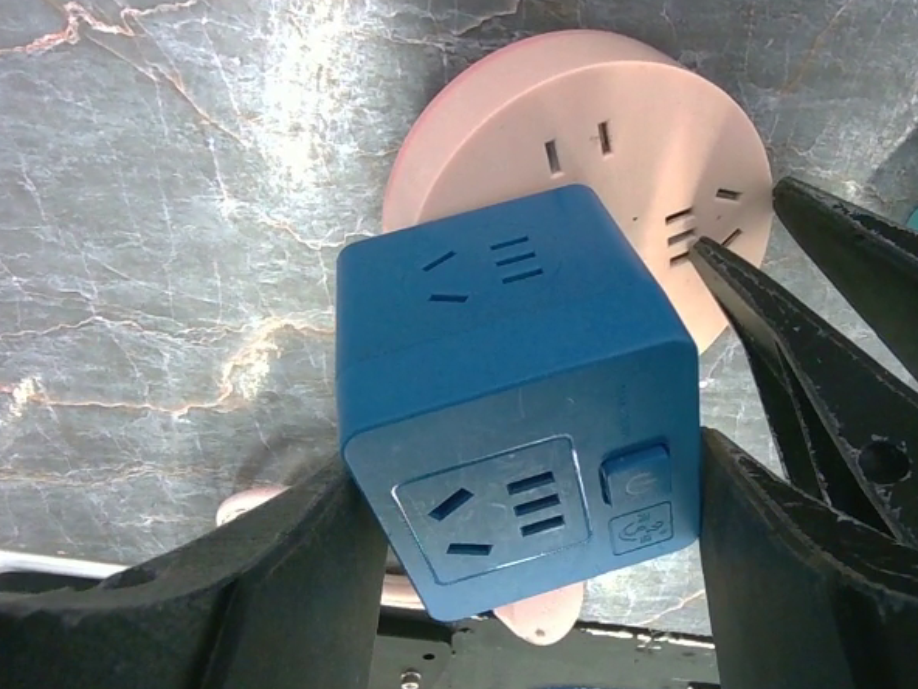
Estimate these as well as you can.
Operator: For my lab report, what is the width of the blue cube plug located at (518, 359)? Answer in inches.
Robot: I'd put it at 2.2 inches.
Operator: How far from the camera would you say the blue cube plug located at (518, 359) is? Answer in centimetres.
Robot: Close to 10.5 centimetres.
